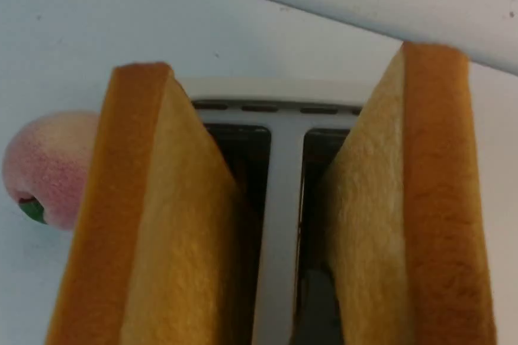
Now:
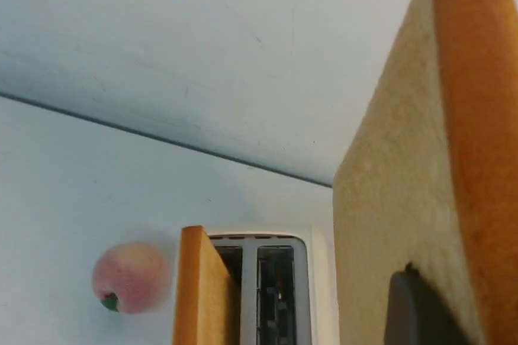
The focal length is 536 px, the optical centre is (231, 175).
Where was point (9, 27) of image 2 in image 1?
out of view
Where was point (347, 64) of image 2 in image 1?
out of view
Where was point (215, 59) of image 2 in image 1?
out of view
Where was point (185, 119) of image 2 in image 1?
out of view
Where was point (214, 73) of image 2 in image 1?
out of view
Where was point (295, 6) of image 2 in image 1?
out of view
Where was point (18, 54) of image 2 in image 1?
out of view
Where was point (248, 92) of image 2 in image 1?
out of view
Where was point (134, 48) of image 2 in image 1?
out of view
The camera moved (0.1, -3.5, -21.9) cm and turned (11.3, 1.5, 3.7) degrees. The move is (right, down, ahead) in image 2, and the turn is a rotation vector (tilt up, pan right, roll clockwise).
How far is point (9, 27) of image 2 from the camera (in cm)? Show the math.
Same point in image 1: out of view, so can't triangulate
Depth ≈ 58.7 cm
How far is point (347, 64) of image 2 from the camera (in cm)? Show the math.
Same point in image 1: out of view, so can't triangulate
Depth ≈ 50.3 cm
